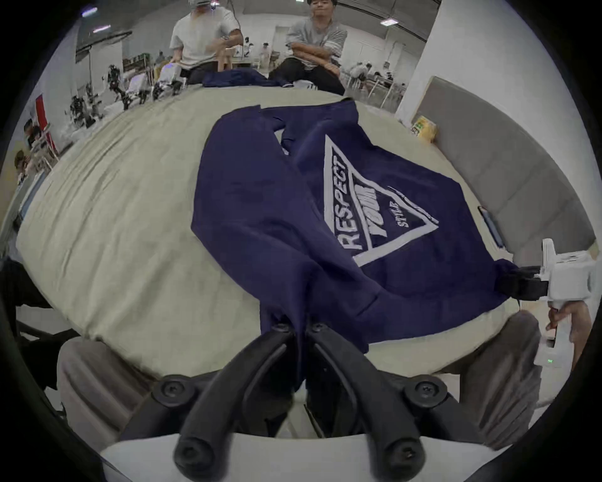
Distance to the surface at column 166, row 362 exceeds distance to the surface at column 350, row 350 by how much in centimetres? -> 3.9
Distance to the surface at column 385, row 150 exceeds distance to the surface at column 334, row 217 by how much in centimetres? -> 15.6
Distance to the surface at column 283, row 92 exceeds distance to the surface at column 438, row 286 by how much in centimetres? -> 36.7
Straight-line distance, the surface at column 350, row 350 to the surface at column 395, row 233 in centimetres? -> 21.3
